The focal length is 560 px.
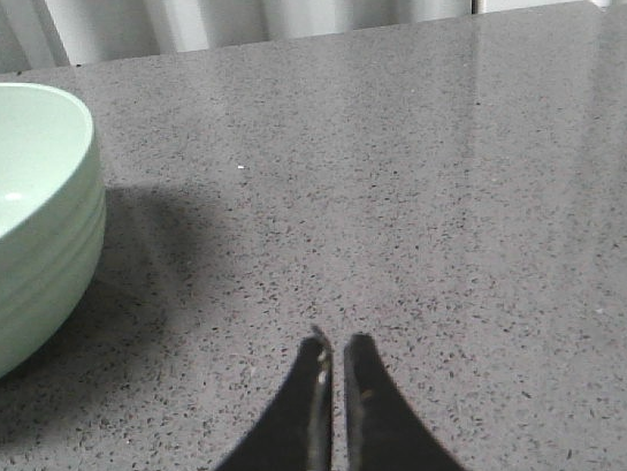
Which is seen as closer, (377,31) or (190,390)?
(190,390)

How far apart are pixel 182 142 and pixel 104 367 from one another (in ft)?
0.722

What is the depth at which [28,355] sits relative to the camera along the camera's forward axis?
25.5 cm

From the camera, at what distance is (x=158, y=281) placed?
0.321 m

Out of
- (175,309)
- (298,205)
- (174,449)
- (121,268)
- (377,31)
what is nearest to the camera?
(174,449)

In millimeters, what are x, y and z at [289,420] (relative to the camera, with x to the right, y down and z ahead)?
(-3, 27, 82)

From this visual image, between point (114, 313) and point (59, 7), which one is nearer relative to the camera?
point (114, 313)

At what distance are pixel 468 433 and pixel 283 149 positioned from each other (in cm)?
25.5

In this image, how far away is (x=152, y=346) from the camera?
283mm

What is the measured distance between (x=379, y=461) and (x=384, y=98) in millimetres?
422

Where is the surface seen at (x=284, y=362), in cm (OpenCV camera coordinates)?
(-1.3, 5.9, 26.5)

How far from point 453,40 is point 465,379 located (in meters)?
0.395

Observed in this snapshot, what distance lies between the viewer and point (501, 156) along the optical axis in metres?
0.376

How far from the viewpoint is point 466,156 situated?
382 millimetres

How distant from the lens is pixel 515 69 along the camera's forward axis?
0.475m

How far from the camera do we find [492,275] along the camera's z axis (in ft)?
0.953

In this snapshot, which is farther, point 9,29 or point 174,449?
point 9,29

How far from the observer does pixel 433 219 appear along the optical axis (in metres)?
0.333

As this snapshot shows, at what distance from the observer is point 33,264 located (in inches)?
8.74

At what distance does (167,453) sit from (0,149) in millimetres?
207

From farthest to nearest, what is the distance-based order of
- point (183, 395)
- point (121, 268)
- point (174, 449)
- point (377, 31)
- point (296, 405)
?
point (377, 31), point (121, 268), point (183, 395), point (174, 449), point (296, 405)

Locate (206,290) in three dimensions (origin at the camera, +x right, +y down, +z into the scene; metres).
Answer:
(-0.058, 0.030, 0.310)

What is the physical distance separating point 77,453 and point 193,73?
1.328 ft
